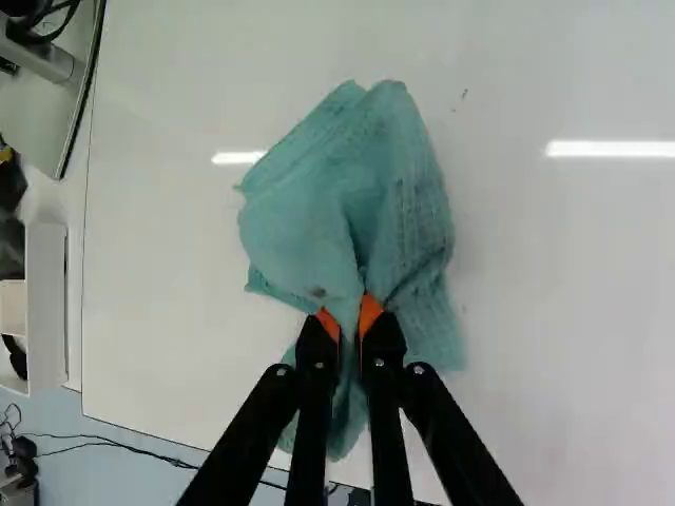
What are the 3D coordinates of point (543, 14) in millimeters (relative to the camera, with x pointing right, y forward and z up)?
(150, 183, 190)

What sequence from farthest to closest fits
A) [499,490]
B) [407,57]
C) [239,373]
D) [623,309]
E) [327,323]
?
1. [239,373]
2. [407,57]
3. [623,309]
4. [327,323]
5. [499,490]

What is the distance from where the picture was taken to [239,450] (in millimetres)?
90

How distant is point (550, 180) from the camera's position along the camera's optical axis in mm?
182

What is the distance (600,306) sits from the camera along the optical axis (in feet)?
0.57

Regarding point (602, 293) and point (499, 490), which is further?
point (602, 293)

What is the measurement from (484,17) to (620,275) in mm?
220

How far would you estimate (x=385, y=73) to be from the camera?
21.0 centimetres

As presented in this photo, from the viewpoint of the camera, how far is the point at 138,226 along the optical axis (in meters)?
0.27

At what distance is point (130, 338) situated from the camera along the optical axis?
0.885 ft

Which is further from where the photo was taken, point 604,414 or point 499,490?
point 604,414

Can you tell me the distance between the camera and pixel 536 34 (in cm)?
18.4

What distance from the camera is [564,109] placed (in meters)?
0.18

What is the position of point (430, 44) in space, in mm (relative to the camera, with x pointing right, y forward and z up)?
(68, 202, 177)

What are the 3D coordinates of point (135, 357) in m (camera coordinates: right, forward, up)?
(-0.228, 0.268, -0.103)

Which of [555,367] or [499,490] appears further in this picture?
[555,367]

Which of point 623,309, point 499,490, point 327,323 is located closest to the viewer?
point 499,490

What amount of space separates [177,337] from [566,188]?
14.33 inches

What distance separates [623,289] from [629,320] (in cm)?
2.2

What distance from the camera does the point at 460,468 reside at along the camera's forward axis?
0.09 meters

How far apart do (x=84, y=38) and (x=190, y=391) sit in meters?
0.53

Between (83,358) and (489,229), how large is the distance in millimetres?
450

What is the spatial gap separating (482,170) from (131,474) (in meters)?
2.06
